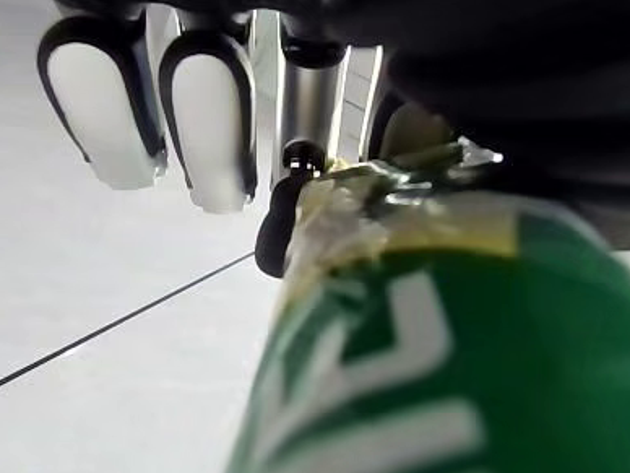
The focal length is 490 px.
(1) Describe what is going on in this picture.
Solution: A robotic hand with black and silver fingers is close to a green item with white markings and a crinkled, shiny wrapper at one end. Behind them is a plain pale surface crossed by a thin dark line.
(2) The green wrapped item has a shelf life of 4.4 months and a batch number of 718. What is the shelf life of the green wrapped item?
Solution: The green wrapped item has a shelf life of 4.4 months.
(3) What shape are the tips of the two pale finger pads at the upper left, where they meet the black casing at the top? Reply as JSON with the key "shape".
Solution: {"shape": "rounded"}
(4) Identify the one closer to the camera: point (439, 57) or point (244, 47).
Solution: point (439, 57)
(5) Report the depth value at point (164, 371). In inches, please. Digits only.
Solution: 20.5
(6) Estimate, in the real 3D scene, the distance from point (284, 260) to the green tube located at (431, 439). In inches, please. Digits only.
Solution: 2.7
(7) Is it the case that the green tube located at (431, 439) is closer to the camera than point (302, 312)?
Solution: Yep.
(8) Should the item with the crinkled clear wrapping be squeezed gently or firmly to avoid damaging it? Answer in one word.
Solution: Gently
